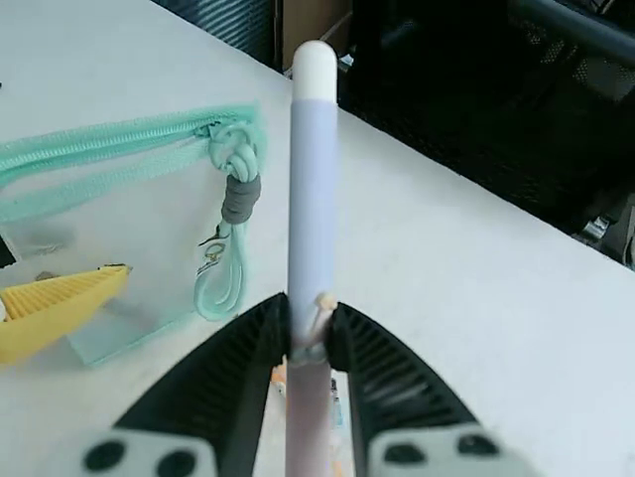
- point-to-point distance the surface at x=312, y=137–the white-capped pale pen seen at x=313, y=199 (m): 0.017
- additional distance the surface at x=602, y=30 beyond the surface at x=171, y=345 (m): 0.073
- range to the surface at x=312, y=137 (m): 0.124
